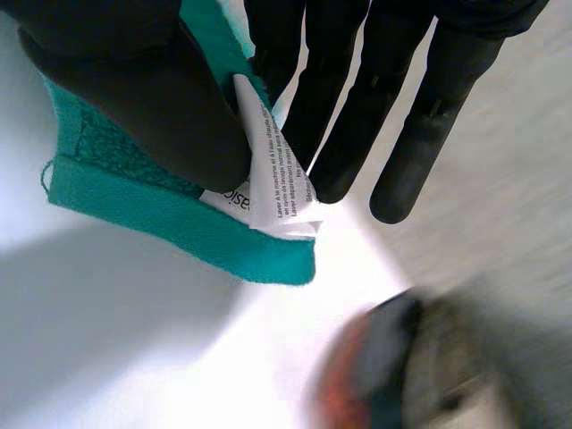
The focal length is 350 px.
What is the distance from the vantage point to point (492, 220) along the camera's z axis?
0.542 m

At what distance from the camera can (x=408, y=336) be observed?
1.032 ft

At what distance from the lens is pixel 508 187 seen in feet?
1.714

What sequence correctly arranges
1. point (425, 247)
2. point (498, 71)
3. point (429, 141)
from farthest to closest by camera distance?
point (425, 247)
point (498, 71)
point (429, 141)

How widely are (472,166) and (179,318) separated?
49.0 centimetres

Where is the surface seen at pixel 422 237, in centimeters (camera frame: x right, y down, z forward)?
(23.4, 4.3, 58.9)

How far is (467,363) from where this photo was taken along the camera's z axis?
23.1 cm

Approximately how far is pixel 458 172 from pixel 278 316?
1.304 ft

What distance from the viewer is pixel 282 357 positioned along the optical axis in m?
0.277

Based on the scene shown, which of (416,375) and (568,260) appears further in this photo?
(568,260)

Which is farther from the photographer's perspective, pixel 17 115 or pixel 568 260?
pixel 568 260

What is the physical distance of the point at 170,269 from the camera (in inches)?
9.42

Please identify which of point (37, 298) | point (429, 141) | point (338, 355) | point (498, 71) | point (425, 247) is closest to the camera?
point (429, 141)

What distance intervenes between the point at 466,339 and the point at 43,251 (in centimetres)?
28.4

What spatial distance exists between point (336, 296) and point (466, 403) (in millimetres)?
214

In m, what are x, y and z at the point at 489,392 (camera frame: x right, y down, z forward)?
(0.115, 0.101, 0.194)

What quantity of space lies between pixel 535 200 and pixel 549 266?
0.106m

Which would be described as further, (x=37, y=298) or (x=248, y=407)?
(x=248, y=407)

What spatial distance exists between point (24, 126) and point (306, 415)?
10.78 inches

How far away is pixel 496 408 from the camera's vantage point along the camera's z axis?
0.190 meters

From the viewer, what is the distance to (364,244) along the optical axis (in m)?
0.564

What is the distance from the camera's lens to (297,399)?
26.4 cm

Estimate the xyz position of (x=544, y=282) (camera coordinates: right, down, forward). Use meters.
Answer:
(0.403, 0.110, 0.536)
